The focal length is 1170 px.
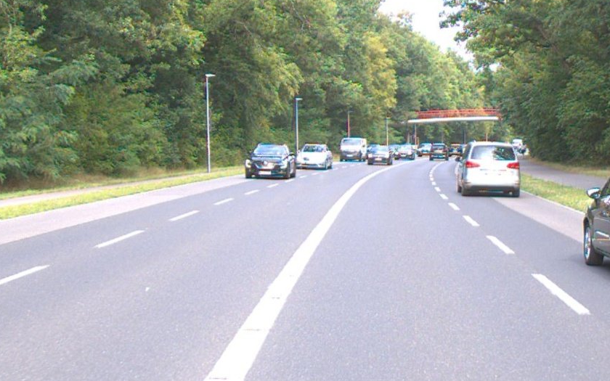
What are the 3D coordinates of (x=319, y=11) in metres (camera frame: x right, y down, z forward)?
(0.89, -10.40, 71.53)

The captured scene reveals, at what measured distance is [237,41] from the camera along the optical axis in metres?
77.3

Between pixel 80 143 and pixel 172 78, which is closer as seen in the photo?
pixel 80 143

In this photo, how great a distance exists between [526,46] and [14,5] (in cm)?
4541

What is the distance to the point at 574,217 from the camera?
26284 mm

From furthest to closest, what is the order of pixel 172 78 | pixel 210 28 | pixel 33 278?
pixel 210 28 > pixel 172 78 > pixel 33 278

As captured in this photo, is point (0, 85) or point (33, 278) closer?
point (33, 278)

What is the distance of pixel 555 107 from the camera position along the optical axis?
74.6 metres

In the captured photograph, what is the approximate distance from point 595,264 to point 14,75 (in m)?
25.6

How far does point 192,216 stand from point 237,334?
1548 cm

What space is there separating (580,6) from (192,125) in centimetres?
2348

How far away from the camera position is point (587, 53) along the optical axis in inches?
2820

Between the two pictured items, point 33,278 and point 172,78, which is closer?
point 33,278

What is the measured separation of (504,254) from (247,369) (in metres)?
9.06

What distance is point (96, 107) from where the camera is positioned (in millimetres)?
53329

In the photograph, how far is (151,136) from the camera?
61180 mm

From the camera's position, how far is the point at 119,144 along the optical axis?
54.7m

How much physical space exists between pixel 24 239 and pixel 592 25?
50.5m

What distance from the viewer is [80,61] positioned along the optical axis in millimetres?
46127

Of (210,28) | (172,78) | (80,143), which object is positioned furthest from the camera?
(210,28)

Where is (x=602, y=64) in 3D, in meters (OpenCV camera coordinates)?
(18.38, -7.41, 71.30)

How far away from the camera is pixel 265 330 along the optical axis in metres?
9.74

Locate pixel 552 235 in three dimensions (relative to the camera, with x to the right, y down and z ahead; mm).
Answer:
(4365, 759, 20437)
